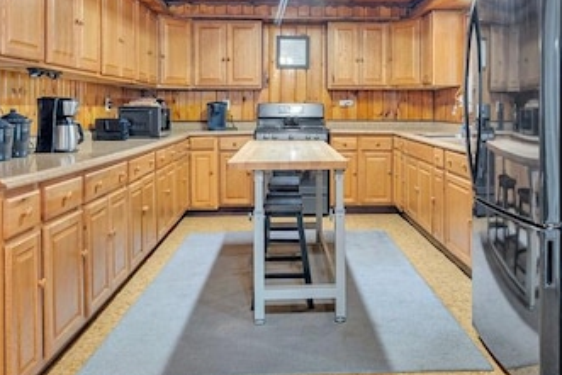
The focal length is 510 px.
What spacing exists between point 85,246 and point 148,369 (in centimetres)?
70

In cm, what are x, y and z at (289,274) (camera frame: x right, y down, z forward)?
(7, 54, 340)

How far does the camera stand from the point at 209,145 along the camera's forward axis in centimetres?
538

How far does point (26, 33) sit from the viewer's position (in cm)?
263

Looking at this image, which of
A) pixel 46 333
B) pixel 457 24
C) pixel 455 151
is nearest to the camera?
pixel 46 333

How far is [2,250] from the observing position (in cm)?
197

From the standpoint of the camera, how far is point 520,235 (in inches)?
82.1

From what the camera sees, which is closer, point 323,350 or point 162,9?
point 323,350

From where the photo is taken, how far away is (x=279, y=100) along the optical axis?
5.87 m

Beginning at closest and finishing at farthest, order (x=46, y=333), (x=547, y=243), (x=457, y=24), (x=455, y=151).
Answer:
(x=547, y=243) < (x=46, y=333) < (x=455, y=151) < (x=457, y=24)

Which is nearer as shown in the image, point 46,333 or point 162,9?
point 46,333

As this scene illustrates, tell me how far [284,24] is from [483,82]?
147 inches

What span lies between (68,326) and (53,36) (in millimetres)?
1573

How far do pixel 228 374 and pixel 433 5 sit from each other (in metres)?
3.93

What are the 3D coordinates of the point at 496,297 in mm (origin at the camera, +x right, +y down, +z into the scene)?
(985, 493, 2343)

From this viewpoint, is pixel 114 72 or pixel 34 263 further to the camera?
pixel 114 72

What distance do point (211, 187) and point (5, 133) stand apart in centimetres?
295

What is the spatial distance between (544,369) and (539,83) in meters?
1.10

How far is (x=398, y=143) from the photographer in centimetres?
524

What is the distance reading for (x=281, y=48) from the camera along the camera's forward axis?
575cm

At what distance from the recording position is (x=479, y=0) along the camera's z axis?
7.77 feet

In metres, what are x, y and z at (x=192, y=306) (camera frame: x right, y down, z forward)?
(-0.50, 0.67, 3.14)

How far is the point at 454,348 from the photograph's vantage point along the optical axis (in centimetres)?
251
